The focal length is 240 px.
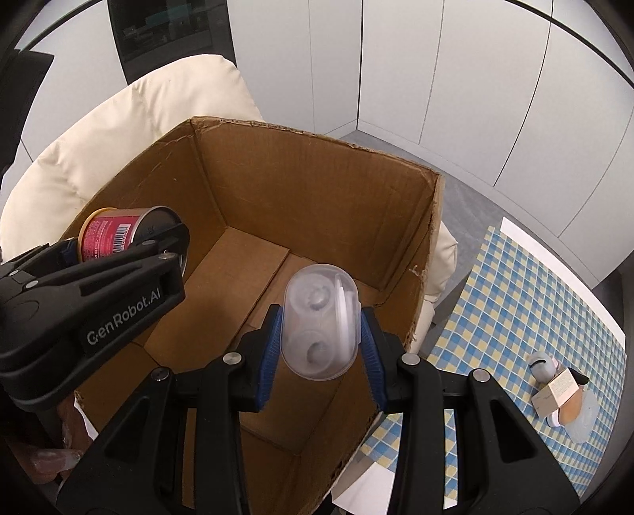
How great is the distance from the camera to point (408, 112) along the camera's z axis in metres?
1.088

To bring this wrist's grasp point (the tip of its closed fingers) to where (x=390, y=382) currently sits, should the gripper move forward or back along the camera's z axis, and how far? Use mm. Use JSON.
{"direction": "back", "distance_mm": 60}

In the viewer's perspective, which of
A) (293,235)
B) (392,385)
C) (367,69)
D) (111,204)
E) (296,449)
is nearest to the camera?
(392,385)

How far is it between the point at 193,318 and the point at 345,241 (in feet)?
0.821

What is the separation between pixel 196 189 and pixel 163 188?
63 mm

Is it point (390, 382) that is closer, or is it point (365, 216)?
point (390, 382)

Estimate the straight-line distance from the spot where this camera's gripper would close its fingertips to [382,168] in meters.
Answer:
0.136

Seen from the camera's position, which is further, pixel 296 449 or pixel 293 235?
pixel 293 235

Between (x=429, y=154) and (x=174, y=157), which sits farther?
(x=429, y=154)

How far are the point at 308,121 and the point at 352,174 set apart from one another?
1.049 m

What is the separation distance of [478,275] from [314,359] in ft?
1.058

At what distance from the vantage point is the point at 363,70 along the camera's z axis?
107.7cm

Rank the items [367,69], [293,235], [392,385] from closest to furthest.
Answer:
[392,385] < [293,235] < [367,69]

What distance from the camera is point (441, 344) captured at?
263 millimetres

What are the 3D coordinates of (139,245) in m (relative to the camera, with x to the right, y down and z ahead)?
(-0.081, -0.003, 0.090)

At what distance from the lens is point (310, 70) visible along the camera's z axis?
0.880m

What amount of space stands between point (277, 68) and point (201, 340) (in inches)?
38.24

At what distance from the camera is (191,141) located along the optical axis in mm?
260

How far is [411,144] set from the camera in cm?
121.7

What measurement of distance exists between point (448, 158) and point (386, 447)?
129.8cm

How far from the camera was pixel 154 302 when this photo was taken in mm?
75

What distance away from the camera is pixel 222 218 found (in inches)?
15.25

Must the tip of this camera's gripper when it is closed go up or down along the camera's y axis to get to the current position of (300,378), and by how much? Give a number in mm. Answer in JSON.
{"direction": "down", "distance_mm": 125}

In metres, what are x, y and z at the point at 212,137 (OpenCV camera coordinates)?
(-0.128, -0.137, 0.252)

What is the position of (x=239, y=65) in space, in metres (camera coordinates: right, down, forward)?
(-0.278, -0.657, 0.653)

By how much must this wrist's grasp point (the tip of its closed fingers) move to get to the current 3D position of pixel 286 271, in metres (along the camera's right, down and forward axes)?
(-0.049, -0.005, 0.235)

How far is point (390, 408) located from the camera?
0.208 feet
